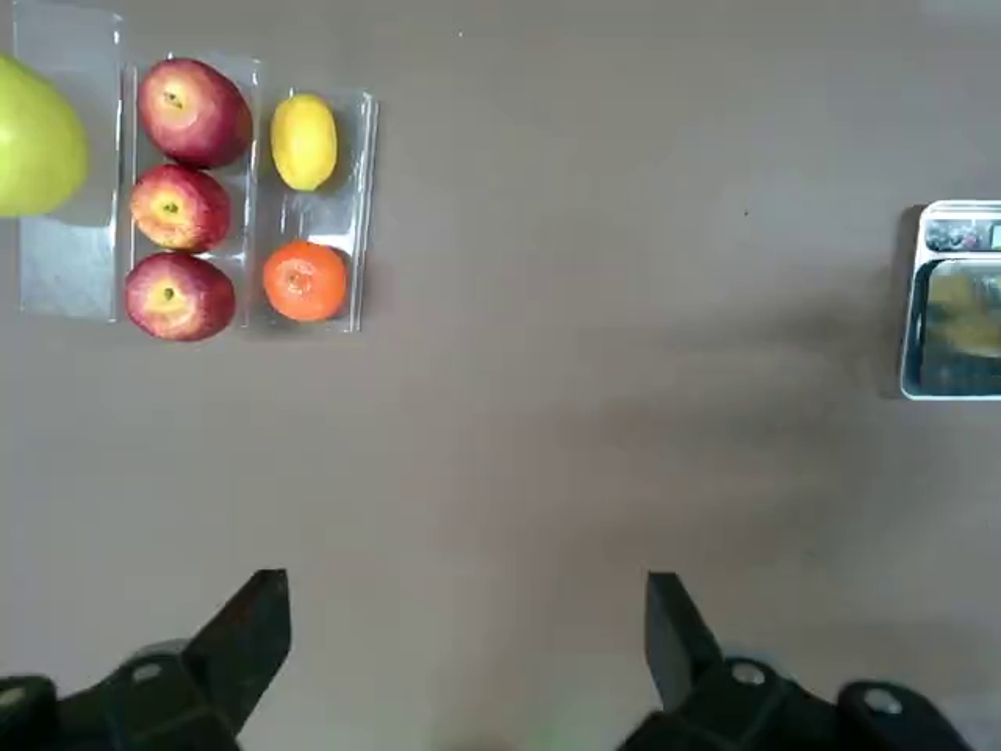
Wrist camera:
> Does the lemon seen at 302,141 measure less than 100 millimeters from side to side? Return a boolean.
True
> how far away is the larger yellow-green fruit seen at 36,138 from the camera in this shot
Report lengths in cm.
41 centimeters.
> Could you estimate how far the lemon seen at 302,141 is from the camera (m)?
Its depth is about 0.53 meters.
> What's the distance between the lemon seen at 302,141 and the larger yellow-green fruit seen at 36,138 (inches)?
I get 8 inches.
